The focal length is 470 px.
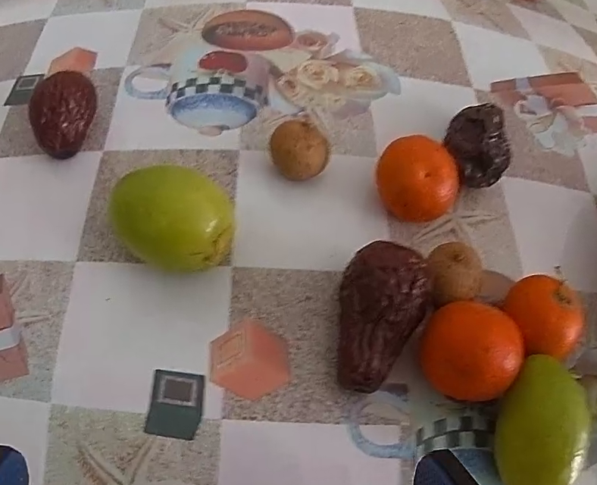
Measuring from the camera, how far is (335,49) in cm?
25.9

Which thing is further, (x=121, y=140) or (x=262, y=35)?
(x=262, y=35)

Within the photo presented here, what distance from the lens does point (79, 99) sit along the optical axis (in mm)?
197

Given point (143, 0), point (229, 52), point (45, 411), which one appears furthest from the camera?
point (143, 0)

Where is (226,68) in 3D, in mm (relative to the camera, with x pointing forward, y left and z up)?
(244, 36, 97)

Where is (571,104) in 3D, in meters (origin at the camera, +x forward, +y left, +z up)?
(0.263, -0.184, 0.096)

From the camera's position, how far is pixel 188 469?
0.482 ft

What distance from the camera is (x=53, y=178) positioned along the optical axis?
0.202 m

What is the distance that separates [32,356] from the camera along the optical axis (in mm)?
159

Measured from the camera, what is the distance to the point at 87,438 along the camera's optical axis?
14.7 cm

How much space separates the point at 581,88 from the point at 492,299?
0.195m

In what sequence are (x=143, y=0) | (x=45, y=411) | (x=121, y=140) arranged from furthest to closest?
(x=143, y=0) → (x=121, y=140) → (x=45, y=411)

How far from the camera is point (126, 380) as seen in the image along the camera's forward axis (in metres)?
0.160

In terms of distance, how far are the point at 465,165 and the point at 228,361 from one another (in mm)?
133

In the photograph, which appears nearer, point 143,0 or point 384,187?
point 384,187

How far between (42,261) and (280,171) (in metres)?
0.115

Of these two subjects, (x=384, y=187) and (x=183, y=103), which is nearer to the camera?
(x=384, y=187)

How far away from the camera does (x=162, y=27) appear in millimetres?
259

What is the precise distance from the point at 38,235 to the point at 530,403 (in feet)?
0.699

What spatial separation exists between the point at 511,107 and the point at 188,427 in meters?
0.247

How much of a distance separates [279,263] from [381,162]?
0.202 ft

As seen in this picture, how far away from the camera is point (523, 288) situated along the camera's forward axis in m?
0.170

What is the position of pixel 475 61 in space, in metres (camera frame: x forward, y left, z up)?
(0.267, -0.115, 0.116)
